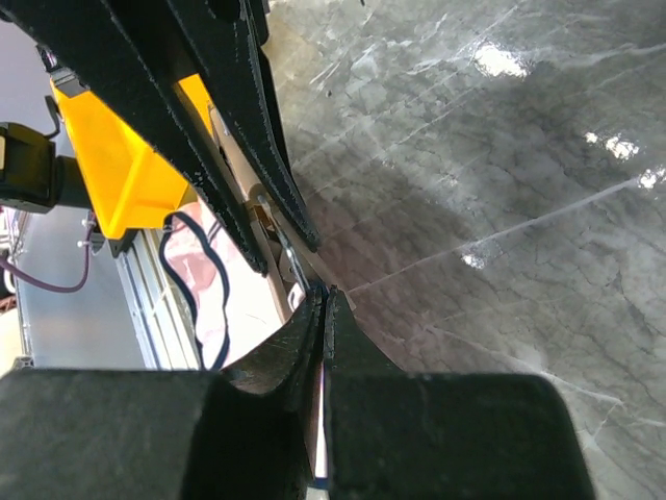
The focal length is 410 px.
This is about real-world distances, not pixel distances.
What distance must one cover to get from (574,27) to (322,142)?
0.163 m

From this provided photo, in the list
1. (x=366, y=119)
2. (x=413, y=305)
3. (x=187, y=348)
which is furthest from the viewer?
(x=187, y=348)

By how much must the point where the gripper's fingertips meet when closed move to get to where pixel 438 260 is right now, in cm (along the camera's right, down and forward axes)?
(5.9, -1.1, 7.6)

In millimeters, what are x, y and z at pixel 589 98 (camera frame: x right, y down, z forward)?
(111, -67, 181)

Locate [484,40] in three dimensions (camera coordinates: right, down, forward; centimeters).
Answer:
(7.6, -11.0, 21.6)

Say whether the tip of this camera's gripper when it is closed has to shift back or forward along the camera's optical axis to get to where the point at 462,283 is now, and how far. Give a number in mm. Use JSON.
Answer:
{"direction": "forward", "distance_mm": 67}

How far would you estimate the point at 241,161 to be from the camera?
0.122m

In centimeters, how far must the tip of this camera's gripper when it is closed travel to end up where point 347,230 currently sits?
12.5

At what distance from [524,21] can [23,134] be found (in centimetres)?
49.7

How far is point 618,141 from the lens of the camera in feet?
0.567

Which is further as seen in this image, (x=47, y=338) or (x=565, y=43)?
(x=47, y=338)

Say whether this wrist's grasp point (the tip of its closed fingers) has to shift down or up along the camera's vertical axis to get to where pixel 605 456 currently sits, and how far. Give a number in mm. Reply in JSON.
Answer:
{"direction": "down", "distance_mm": 69}

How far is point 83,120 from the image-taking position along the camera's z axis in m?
0.528

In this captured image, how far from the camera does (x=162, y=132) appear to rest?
105 mm

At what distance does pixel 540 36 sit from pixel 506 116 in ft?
0.129

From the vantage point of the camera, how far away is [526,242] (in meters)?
0.196

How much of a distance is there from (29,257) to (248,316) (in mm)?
781

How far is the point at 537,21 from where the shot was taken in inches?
7.80

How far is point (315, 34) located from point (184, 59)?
0.231m

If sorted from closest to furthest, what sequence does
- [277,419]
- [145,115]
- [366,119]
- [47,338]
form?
[277,419]
[145,115]
[366,119]
[47,338]

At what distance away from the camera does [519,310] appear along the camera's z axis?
0.642 ft

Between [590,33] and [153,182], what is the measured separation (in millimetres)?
347

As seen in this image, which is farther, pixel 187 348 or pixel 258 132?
pixel 187 348

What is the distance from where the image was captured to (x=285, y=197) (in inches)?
4.99

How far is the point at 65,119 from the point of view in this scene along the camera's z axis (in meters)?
0.518

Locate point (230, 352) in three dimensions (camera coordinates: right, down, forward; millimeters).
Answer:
(-88, 83, 325)
